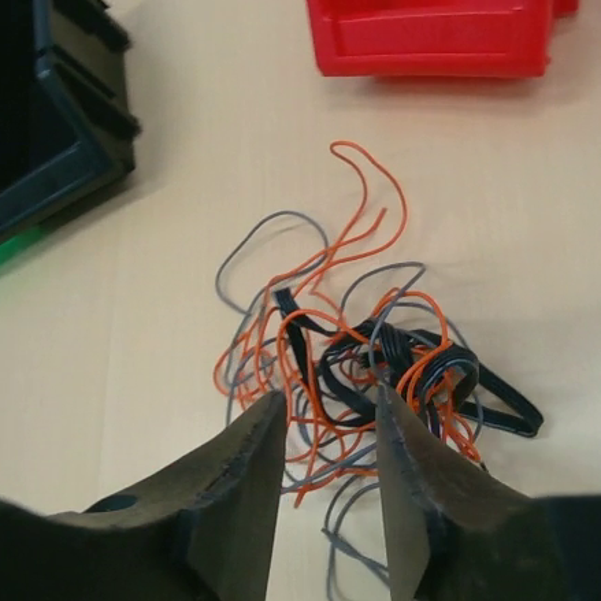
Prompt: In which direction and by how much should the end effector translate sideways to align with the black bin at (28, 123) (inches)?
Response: 10.1 in left

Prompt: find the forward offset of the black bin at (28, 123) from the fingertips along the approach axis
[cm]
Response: approx. 33.4 cm

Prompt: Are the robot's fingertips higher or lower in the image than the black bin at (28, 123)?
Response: lower

